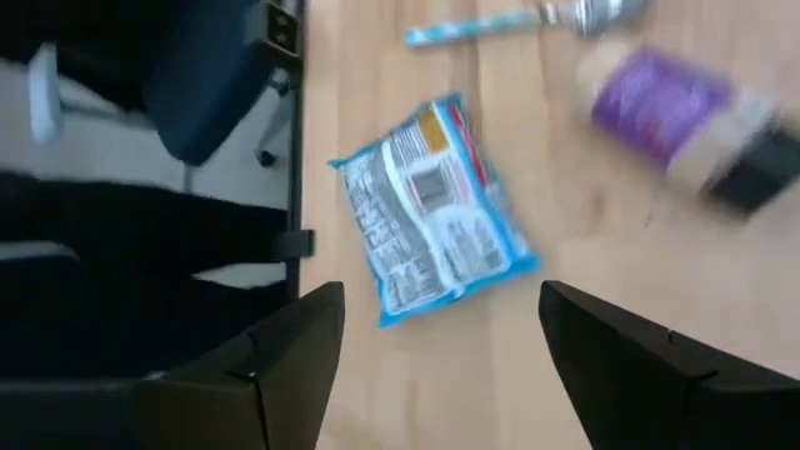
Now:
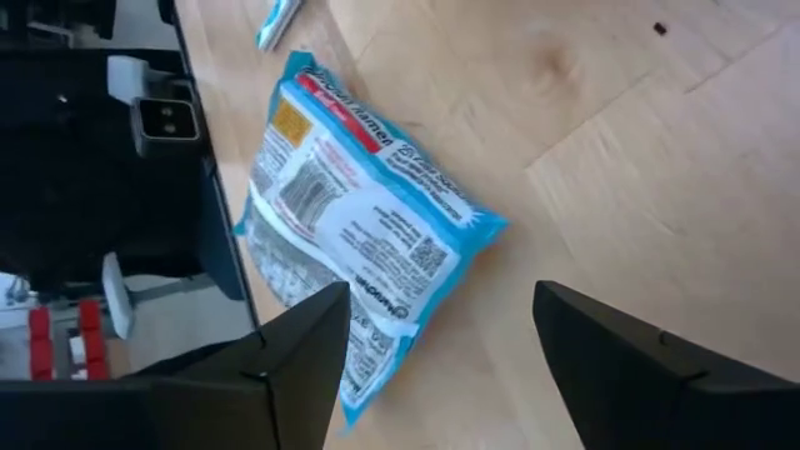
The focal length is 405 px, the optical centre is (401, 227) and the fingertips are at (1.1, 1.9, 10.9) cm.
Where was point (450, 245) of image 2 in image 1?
[507, 260]
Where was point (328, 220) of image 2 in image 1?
[443, 214]
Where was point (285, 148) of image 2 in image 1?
[422, 148]
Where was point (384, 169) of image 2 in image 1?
[486, 201]
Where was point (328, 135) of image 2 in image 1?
[458, 159]
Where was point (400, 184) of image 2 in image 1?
[492, 214]
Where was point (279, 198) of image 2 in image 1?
[410, 178]
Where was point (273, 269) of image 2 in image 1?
[370, 212]
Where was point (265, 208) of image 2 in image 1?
[396, 178]
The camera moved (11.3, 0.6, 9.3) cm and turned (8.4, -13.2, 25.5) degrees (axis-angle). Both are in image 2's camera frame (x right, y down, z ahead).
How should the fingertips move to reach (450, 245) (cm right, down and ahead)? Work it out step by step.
Same point in image 1: (507, 260)
Lens distortion: small
With the camera's turn undone = (507, 260) rotated by (-8.4, 13.2, -25.5) degrees = (633, 248)
Disparity in x = 633 - 450 = 183 px
Pixels from centre = 633 - 401 = 232 px
Depth = (focal length × move right - pixels from centre × move ahead) / disparity = (405 × 11.3 - 232 × 9.3) / 183 = (4576.5 - 2157.6) / 183 = 2418.9 / 183 = 13.2 cm
Right of the camera = (x - centre x) × depth / focal length = (450 - 401) × 13.2 / 405 = 1.6 cm
Down from the camera = (y - centre y) × depth / focal length = (245 - 227) × 13.2 / 405 = 0.6 cm
From the fingertips = (right, down, depth) - fingertips = (1.6, 0.6, 13.2) - (1.1, 1.9, 10.9) = (0.5, -1.3, 2.3) cm
Would closing now pinch that exact spot? no
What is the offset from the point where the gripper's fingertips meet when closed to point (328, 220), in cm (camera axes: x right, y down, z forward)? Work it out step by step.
Same point in image 1: (443, 214)
Lens distortion: small
With the camera's turn undone = (443, 214) rotated by (-8.4, 13.2, -25.5) degrees = (542, 234)
Disparity in x = 542 - 328 = 214 px
Pixels from centre = 542 - 401 = 141 px
Depth = (focal length × move right - pixels from centre × move ahead) / disparity = (405 × 11.3 - 141 × 9.3) / 214 = (4576.5 - 1311.3) / 214 = 3265.2 / 214 = 15.3 cm
Right of the camera = (x - centre x) × depth / focal length = (328 - 401) × 15.3 / 405 = -2.8 cm
Down from the camera = (y - centre y) × depth / focal length = (220 - 227) × 15.3 / 405 = -0.3 cm
From the fingertips = (right, down, depth) - fingertips = (-2.8, -0.3, 15.3) - (1.1, 1.9, 10.9) = (-3.9, -2.2, 4.4) cm
Would closing now pinch that exact spot? no
